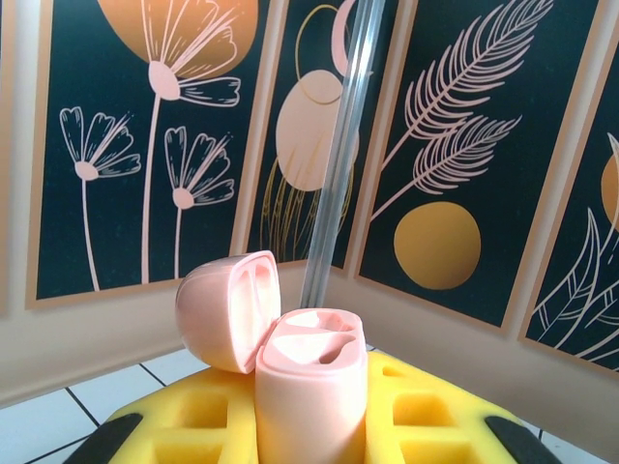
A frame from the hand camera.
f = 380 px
**Along the viewing direction, how far away is the pale pink charging case seen at column 309, row 388? I need it in centimetres. Leave out the unit.**
6.2

**Along the viewing direction, how far away is the spot at pixel column 14, row 144? I need it in centimetres. Leave out the unit.**
41.2

**Along the viewing direction, how far away is the spot at pixel column 188, row 166? I need it in centimetres. Leave out the unit.**
59.0

**Along the viewing direction, how far away is the spot at pixel column 342, row 447? I need it in centimetres. Leave out the unit.**
6.4

**Along the viewing direction, how far away is the spot at pixel column 378, row 29? I need it in centimetres. Leave out the unit.**
82.1

**Along the viewing direction, how far away is the spot at pixel column 584, row 43? I need it in centimetres. Leave out the unit.**
61.2

**Checking: how far is the pale pink charging case seen at column 309, row 388 from the spot at pixel column 342, row 447? I need it in centimetres. Leave out the unit.**
1.2

**Could you tell me how far apart the spot at pixel column 378, row 29 and the spot at pixel column 108, row 75 really are? I need it in centimetres. Leave out the unit.**
58.8

